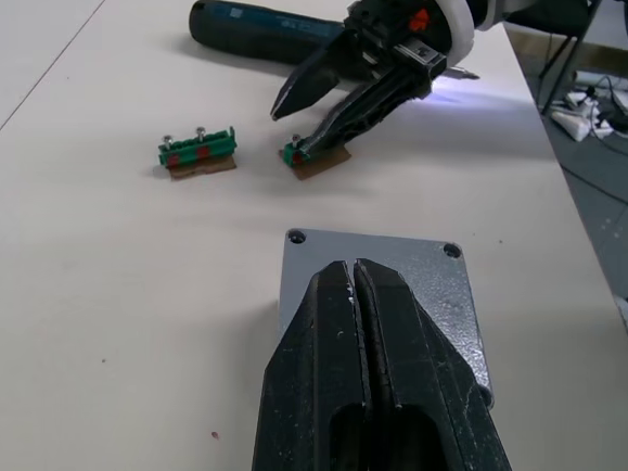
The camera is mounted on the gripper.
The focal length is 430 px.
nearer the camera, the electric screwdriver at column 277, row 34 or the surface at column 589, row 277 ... The surface at column 589, row 277
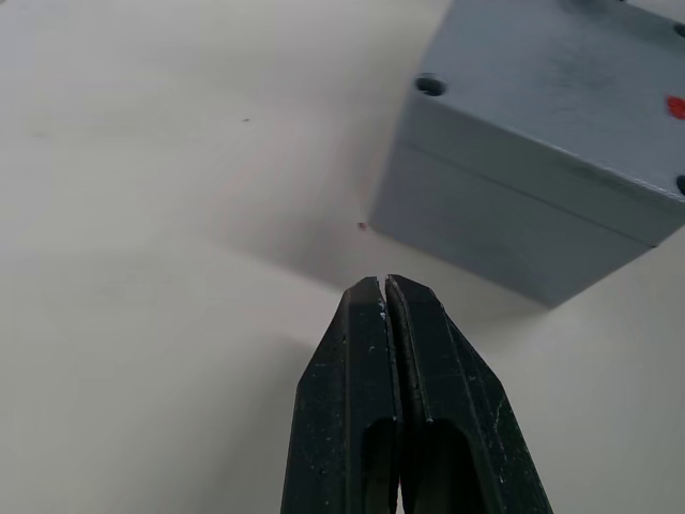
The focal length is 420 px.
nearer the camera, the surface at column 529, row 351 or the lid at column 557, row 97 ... The lid at column 557, row 97
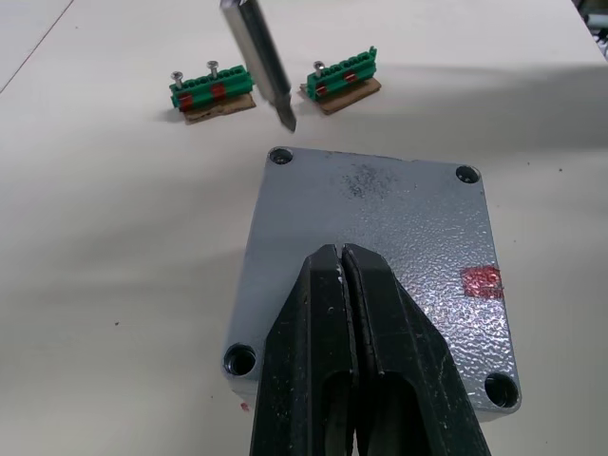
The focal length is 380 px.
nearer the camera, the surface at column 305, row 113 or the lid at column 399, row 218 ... The lid at column 399, row 218
